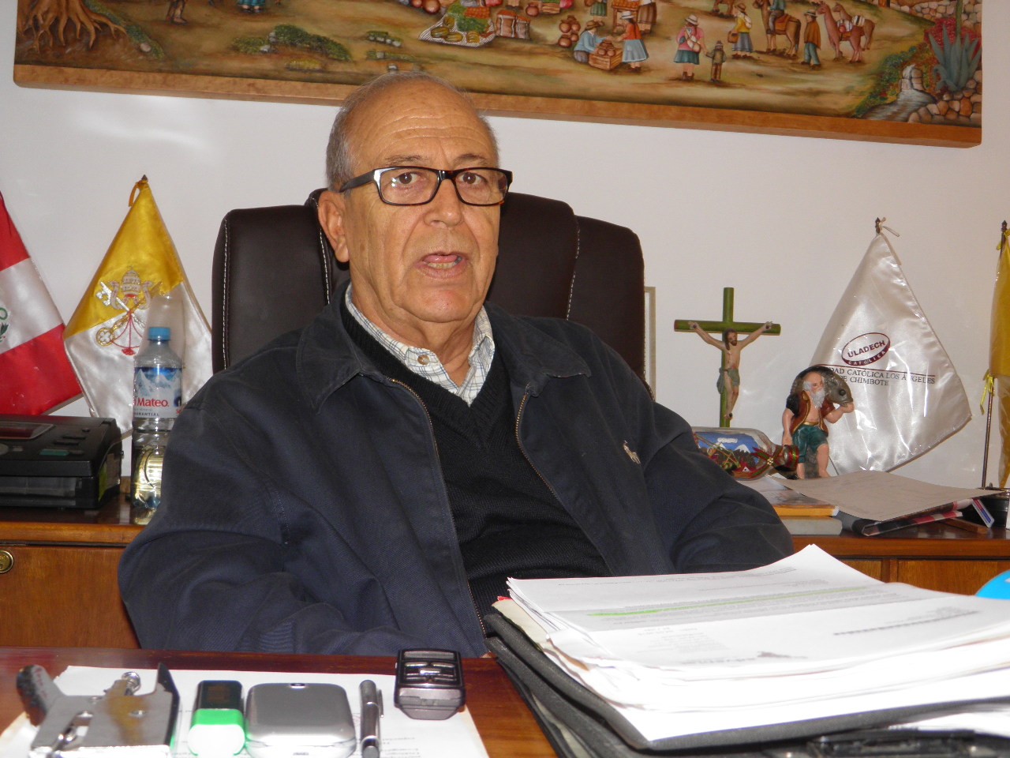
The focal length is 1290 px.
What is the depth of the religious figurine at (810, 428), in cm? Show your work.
Endpoints: (835, 372), (796, 475)
Real span ≈ 16.3 cm
Span in pixels = sqrt((835 - 796)^2 + (475 - 372)^2) = 110 px
Distance from the camera = focal length * real span / span in pixels = 1290 * 16.3 / 110 = 191.2 cm
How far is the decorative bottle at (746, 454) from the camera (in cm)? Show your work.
Endpoints: (699, 448), (799, 453)
Real span ≈ 14.5 cm
Span in pixels = sqrt((799 - 699)^2 + (453 - 448)^2) = 100 px
Distance from the camera = focal length * real span / span in pixels = 1290 * 14.5 / 100 = 187.1 cm
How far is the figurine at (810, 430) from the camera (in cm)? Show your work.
Endpoints: (836, 373), (797, 477)
Real span ≈ 16.4 cm
Span in pixels = sqrt((836 - 797)^2 + (477 - 373)^2) = 111 px
Distance from the camera = focal length * real span / span in pixels = 1290 * 16.4 / 111 = 190.6 cm
